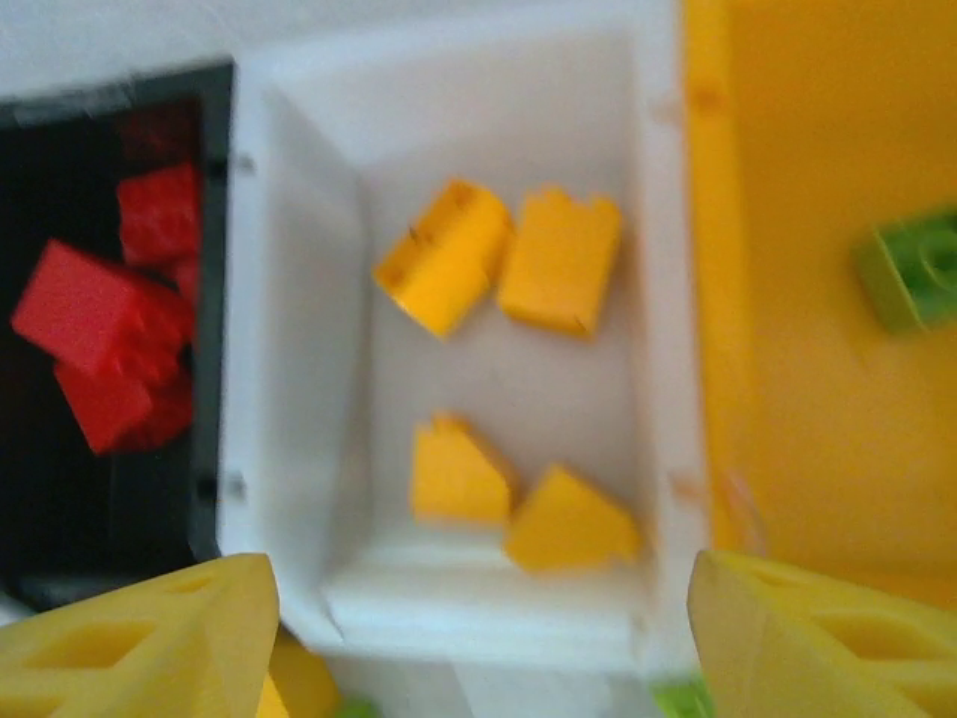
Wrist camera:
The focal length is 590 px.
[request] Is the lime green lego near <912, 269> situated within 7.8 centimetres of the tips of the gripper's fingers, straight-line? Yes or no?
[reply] no
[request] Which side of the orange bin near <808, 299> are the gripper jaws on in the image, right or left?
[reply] left
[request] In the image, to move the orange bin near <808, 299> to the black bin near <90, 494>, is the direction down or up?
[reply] down
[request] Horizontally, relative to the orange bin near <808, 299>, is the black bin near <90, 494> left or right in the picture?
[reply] left
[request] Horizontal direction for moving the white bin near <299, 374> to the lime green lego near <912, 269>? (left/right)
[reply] right
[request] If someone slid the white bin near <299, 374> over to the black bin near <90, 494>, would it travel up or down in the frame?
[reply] down
